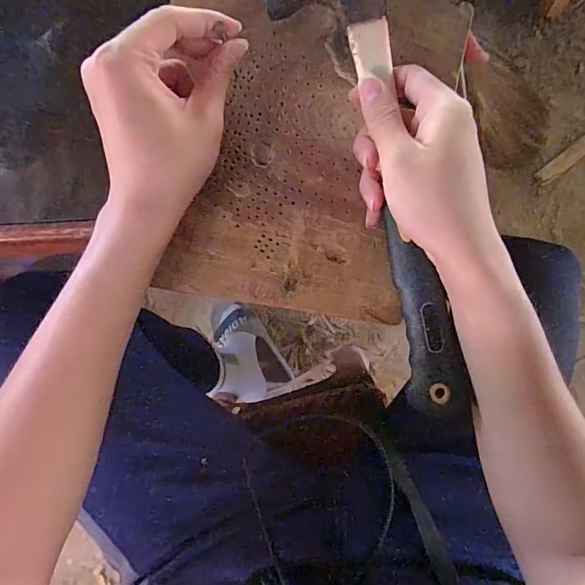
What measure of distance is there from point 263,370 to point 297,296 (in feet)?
2.04

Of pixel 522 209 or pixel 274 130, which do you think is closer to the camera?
pixel 274 130

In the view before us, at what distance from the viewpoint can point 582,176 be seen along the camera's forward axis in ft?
3.31

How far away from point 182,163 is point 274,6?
123 millimetres

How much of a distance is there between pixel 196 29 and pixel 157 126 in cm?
6.8

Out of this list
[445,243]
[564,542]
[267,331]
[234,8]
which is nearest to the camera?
[445,243]

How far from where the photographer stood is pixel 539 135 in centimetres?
101.5

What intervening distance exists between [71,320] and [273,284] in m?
0.13

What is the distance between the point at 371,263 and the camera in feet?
1.02

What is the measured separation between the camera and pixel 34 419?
27.3 cm

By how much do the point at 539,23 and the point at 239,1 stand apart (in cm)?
101.0

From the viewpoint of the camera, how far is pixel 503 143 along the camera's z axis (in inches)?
38.64

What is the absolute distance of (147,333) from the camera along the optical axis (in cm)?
58.4

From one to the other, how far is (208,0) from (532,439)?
1.292ft

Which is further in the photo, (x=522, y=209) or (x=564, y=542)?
(x=522, y=209)

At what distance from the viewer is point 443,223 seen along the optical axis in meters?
0.24

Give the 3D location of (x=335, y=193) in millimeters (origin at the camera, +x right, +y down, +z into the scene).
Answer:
(33, -75, 312)

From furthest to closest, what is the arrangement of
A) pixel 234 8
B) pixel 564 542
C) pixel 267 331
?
1. pixel 267 331
2. pixel 234 8
3. pixel 564 542

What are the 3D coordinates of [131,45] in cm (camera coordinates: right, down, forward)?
(-8.9, -13.7, 23.3)

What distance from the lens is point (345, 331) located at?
39.38 inches

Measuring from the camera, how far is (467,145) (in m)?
0.24

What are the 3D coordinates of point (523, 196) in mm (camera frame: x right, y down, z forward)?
(584, -241, 1007)
